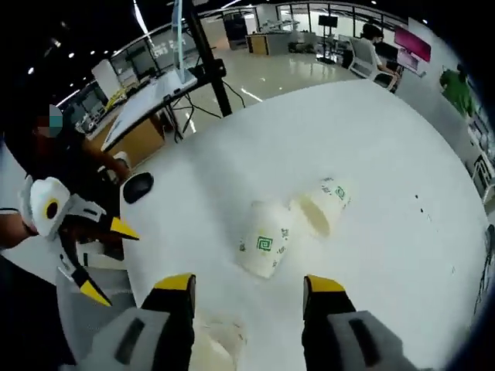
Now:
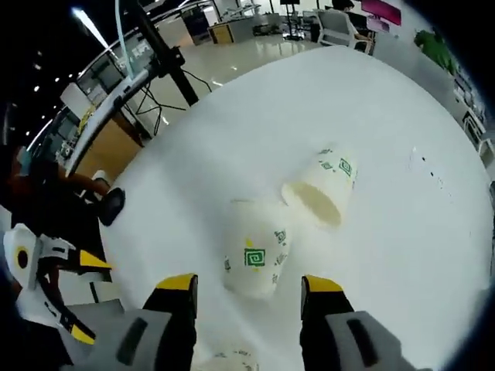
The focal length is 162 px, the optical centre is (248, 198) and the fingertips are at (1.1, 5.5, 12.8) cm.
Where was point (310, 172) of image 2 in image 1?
[313, 192]
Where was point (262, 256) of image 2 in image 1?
[270, 244]
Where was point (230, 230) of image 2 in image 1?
[246, 222]
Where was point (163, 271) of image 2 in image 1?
[180, 250]
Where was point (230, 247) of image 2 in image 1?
[247, 234]
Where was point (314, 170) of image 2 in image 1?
[316, 191]
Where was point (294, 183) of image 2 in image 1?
[300, 198]
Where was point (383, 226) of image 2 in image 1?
[365, 245]
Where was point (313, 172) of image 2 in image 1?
[315, 193]
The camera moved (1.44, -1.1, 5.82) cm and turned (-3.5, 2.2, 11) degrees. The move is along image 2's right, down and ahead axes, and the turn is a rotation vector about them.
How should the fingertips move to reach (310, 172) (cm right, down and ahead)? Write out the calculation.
In image 1: (313, 192)
Lens distortion: small
With the camera's turn undone = (313, 192) rotated by (3.5, -2.2, -11) degrees = (303, 171)
Parallax in x = 303 − 310 = -7 px, too small to triangulate
Depth by eye ≈ 13.7 cm
Right of the camera ≈ 5.6 cm
Down from the camera ≈ -2.3 cm
Offset = (right, down, depth) − fingertips = (5.6, -2.3, 13.7) − (1.1, 5.5, 12.8) = (4.5, -7.8, 0.9) cm
Between the fingers? no
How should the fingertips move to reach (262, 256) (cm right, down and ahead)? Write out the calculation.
In image 1: (270, 244)
Lens distortion: small
With the camera's turn undone = (270, 244) rotated by (3.5, -2.2, -11) degrees = (271, 229)
Parallax in y = 229 − 256 = -27 px
Pixels from centre = 229 − 198 = 31 px
Depth = (focal length × move down − pixels from centre × move ahead) ÷ parallax = (162 × (-1.1) − 31 × 5.82) ÷ (-27) = (-178.2 − 180.42) ÷ (-27) = -358.62 ÷ (-27) = 13.3 cm
Right of the camera ≈ 1.2 cm
Down from the camera ≈ 5.0 cm
Offset = (right, down, depth) − fingertips = (1.2, 5.0, 13.3) − (1.1, 5.5, 12.8) = (0.1, -0.5, 0.5) cm
Between the fingers? maybe
